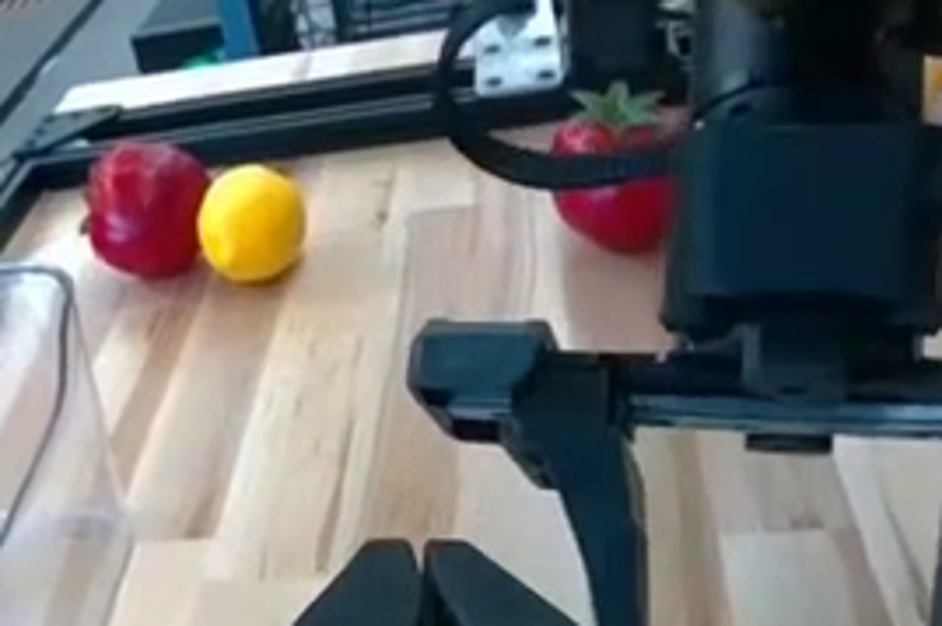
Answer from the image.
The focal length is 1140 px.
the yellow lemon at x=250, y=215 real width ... 5.1 cm.
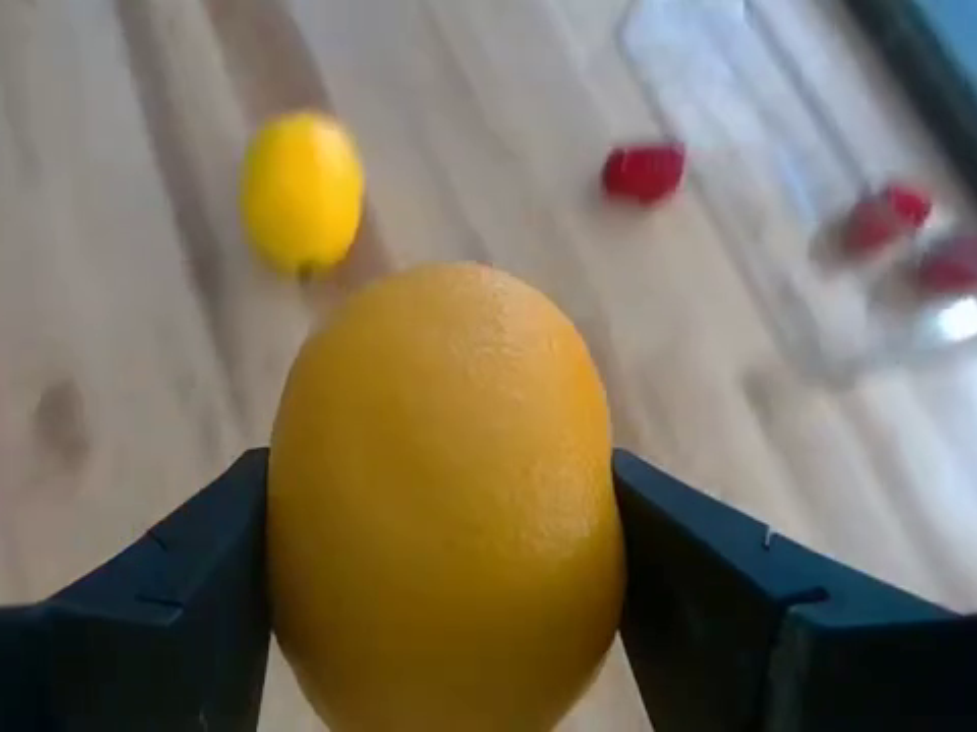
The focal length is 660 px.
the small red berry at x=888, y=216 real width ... 2.5 cm.
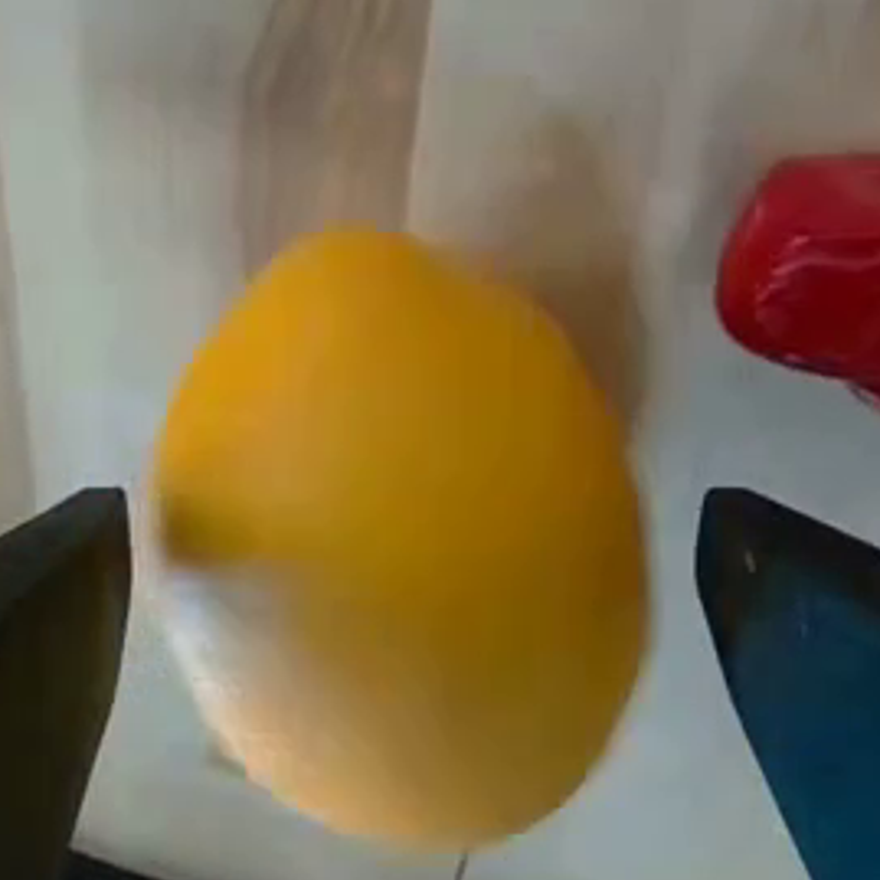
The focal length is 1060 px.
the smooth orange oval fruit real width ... 4.6 cm.
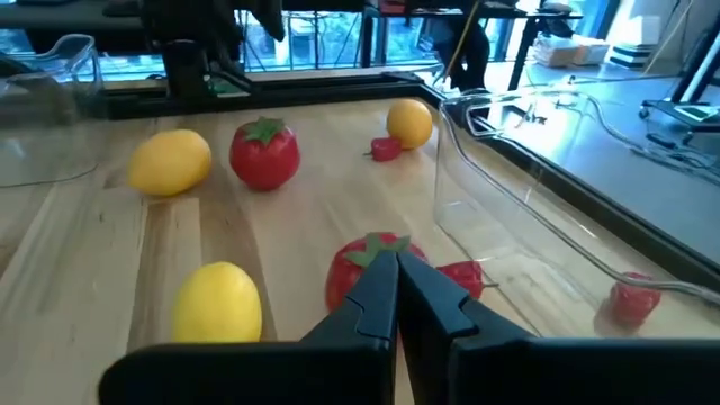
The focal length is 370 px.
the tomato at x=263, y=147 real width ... 6.7 cm.
